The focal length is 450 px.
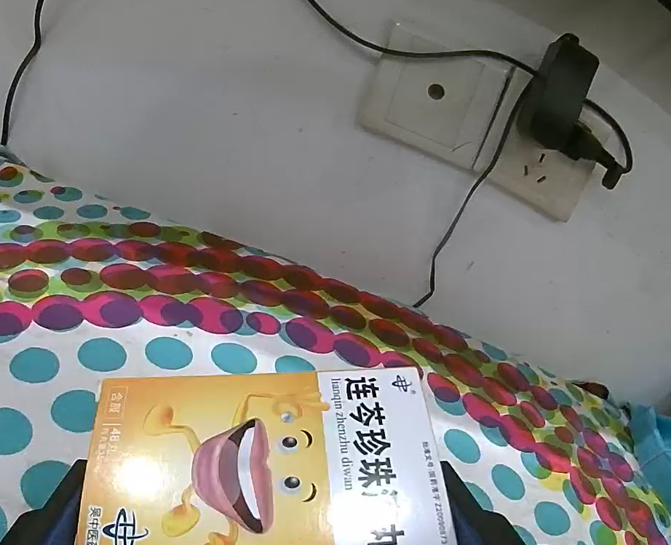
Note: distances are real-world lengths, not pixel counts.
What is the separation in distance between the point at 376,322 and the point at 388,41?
7.77 inches

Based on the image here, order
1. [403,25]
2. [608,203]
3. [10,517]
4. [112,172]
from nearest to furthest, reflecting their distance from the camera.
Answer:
1. [10,517]
2. [403,25]
3. [608,203]
4. [112,172]

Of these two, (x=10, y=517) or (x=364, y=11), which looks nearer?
(x=10, y=517)

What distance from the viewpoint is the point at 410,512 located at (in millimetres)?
87

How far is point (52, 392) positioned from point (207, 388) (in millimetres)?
109

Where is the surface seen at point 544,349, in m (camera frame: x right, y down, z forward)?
(0.184, 0.059, 0.358)

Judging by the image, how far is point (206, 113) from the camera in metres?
0.313

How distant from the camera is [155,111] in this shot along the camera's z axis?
1.032 ft

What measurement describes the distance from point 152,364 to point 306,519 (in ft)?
0.473

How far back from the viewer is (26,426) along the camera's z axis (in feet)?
0.464

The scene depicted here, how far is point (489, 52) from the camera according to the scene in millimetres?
270

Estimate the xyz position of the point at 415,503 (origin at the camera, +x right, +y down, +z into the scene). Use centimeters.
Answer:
(2.0, 5.0, 8.9)

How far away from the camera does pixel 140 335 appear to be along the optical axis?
21.5cm

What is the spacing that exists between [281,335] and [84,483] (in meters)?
0.181

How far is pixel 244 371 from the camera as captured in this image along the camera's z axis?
0.222 meters

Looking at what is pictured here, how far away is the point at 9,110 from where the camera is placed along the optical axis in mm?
316

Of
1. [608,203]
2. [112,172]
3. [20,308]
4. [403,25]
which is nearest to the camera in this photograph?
[20,308]

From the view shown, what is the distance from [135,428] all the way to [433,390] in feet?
0.682

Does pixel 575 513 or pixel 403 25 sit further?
pixel 403 25

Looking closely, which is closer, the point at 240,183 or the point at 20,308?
the point at 20,308

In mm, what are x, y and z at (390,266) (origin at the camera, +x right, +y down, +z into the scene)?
(43, -5, 346)

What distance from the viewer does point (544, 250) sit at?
32.5 centimetres

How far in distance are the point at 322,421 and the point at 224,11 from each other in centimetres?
29.7
